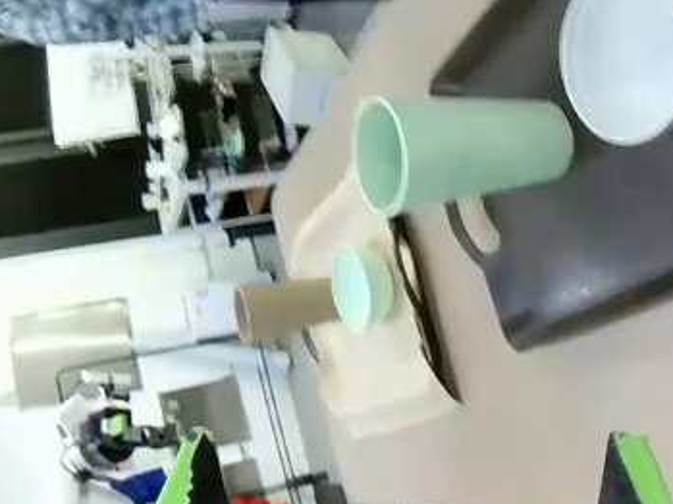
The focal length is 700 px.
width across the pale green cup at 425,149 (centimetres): 7
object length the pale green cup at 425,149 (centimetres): 17
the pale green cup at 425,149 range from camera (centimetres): 47
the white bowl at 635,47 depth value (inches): 18
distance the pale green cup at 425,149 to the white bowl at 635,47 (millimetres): 165
